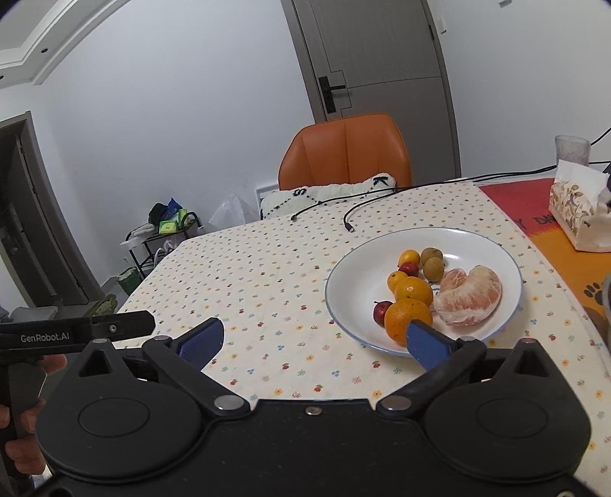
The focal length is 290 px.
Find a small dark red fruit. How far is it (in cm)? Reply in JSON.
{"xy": [380, 307], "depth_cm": 27.0}
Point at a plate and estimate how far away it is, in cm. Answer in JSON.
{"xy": [357, 282], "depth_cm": 33.0}
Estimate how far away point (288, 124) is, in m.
1.667
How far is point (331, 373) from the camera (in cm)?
24.7
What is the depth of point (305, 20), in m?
1.304
